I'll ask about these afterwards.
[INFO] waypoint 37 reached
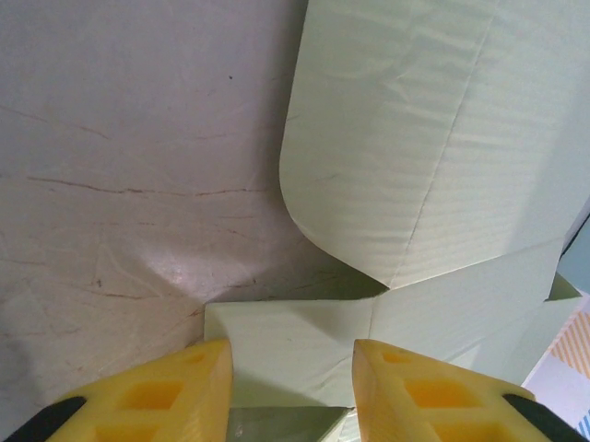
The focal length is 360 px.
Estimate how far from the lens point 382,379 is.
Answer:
Around 7 centimeters
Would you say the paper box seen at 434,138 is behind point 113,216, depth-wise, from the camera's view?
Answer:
Yep
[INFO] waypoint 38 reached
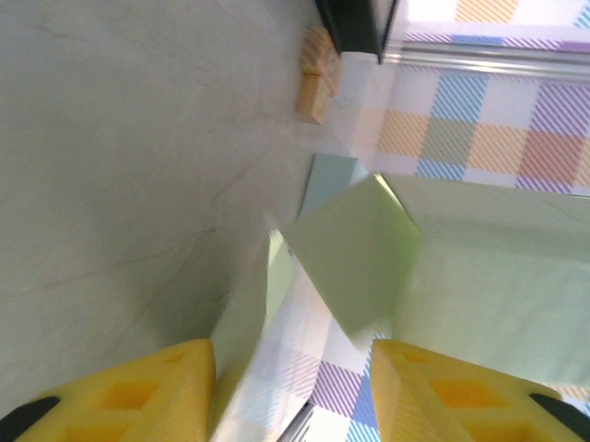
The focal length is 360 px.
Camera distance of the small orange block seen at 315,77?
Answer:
Around 28 centimeters
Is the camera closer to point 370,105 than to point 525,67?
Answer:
Yep
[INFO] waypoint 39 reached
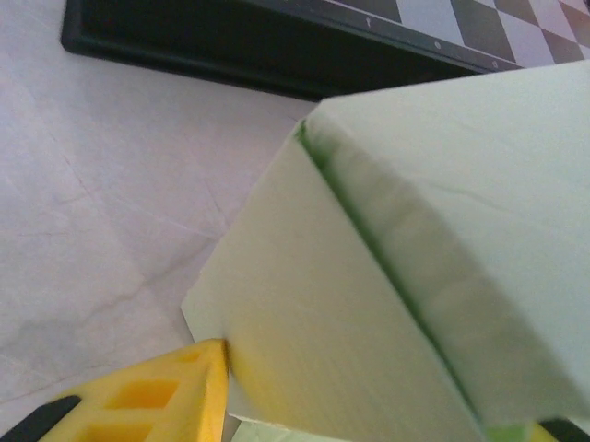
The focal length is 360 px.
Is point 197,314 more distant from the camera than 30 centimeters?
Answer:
Nope
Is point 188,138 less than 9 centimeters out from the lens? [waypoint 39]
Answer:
Nope
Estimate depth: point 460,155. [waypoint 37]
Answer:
Around 11 centimeters
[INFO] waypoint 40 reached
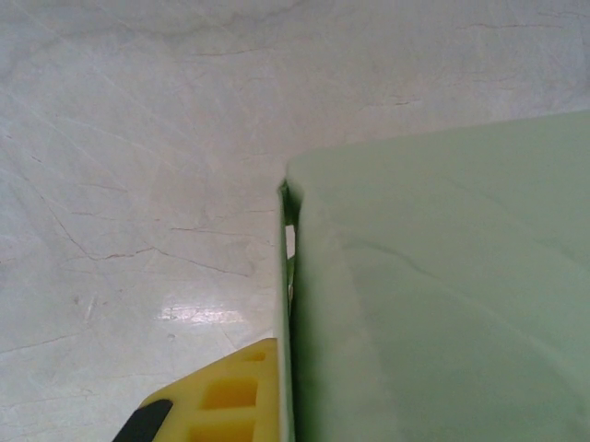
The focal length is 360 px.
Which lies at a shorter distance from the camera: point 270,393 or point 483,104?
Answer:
Point 270,393
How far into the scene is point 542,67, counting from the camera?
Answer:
Around 23 centimeters
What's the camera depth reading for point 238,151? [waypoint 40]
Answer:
Around 21 centimeters
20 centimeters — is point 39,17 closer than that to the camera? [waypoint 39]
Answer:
Yep
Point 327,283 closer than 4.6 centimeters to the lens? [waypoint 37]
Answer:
Nope
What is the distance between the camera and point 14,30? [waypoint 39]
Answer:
Around 14 centimeters
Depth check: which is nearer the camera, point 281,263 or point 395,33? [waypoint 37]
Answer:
Point 395,33
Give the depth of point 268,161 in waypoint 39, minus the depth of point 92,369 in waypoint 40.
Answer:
-7 centimeters
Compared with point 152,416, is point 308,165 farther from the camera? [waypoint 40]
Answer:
Yep
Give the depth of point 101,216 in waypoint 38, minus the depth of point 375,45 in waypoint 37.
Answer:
6 centimeters
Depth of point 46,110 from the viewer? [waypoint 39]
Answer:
Around 13 centimeters
